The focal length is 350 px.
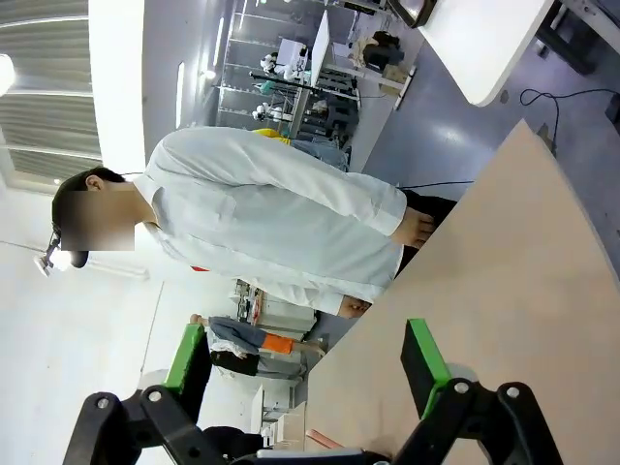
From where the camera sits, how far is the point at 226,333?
182.93 inches

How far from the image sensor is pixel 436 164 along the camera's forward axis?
2.210 meters

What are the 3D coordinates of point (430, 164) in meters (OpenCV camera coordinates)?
(0.828, -0.516, 2.301)

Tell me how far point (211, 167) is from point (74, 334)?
521.9 cm

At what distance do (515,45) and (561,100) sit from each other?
3.468 feet

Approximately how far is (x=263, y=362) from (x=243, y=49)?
510.9 centimetres

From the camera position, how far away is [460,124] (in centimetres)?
197.6

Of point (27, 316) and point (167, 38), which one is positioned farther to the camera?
point (27, 316)

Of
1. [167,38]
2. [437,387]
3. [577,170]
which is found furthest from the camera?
[167,38]

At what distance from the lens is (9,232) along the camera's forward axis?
172.01 inches

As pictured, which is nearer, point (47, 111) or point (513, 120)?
point (513, 120)

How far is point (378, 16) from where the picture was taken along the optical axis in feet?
13.053

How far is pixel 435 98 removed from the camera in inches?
91.74

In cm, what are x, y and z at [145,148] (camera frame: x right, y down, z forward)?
(-201.0, -109.6, 386.1)

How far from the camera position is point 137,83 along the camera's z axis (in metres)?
3.212

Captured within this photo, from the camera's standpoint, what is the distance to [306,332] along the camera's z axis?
5297mm

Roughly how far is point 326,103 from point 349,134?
521mm
